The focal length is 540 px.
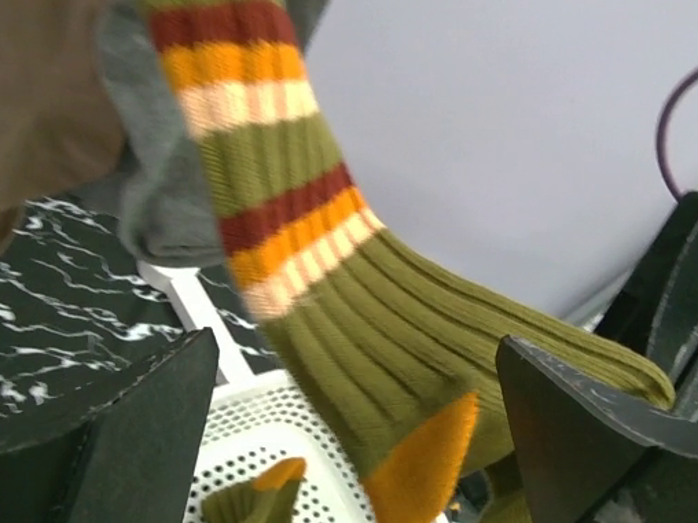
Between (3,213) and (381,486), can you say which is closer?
(381,486)

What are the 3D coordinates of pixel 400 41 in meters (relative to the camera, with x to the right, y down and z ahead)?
(0.054, -0.228, 0.558)

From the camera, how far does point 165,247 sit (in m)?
0.332

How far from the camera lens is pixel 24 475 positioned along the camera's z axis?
0.230 ft

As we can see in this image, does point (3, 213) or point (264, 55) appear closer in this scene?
point (264, 55)

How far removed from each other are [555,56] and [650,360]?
0.465 m

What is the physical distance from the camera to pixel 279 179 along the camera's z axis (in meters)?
0.161

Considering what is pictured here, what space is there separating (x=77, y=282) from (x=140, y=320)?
68mm

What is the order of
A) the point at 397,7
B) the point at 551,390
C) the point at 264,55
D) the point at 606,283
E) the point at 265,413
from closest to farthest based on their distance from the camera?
the point at 551,390 < the point at 264,55 < the point at 265,413 < the point at 397,7 < the point at 606,283

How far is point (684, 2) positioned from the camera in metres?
0.525

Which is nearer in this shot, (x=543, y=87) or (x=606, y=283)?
(x=543, y=87)

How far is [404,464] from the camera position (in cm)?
16.1

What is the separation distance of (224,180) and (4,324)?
39.7 cm

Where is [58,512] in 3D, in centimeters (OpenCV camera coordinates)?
(-4.3, 3.7, 7.9)

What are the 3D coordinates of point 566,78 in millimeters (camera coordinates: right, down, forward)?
(238, -199, 580)

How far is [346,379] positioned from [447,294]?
0.043m

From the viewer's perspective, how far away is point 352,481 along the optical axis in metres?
0.504

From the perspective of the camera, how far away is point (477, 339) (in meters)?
0.169

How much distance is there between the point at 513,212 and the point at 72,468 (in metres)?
0.681

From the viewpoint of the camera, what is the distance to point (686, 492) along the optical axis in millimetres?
66

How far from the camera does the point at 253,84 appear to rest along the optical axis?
0.154 metres

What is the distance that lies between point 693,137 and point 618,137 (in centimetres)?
8.9

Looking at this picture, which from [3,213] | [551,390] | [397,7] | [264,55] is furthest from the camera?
[397,7]
